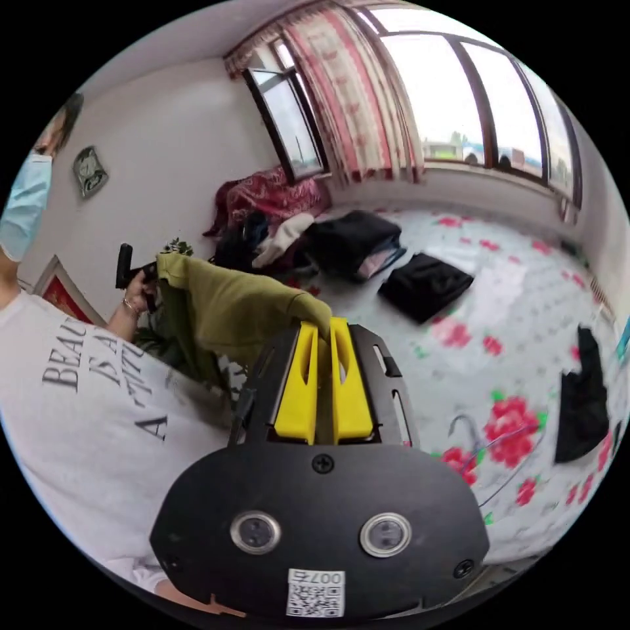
1. Please compute the straight-line distance between the point at (x=456, y=234) and the point at (x=450, y=392).
[A] 1074 millimeters [B] 1931 millimeters
[A]
2. Which is farther from the spot the photo was taken from, the point at (x=245, y=268) or the point at (x=450, y=392)?
[A] the point at (x=245, y=268) [B] the point at (x=450, y=392)
[A]
3. how far apart the point at (x=245, y=268) and the point at (x=321, y=199)
[A] 2000 millimeters [B] 1375 millimeters [C] 2908 millimeters [D] 945 millimeters
[B]
4. Which object, the point at (x=456, y=234) or the point at (x=171, y=208), has more distance to the camera?
[A] the point at (x=456, y=234) [B] the point at (x=171, y=208)
[B]
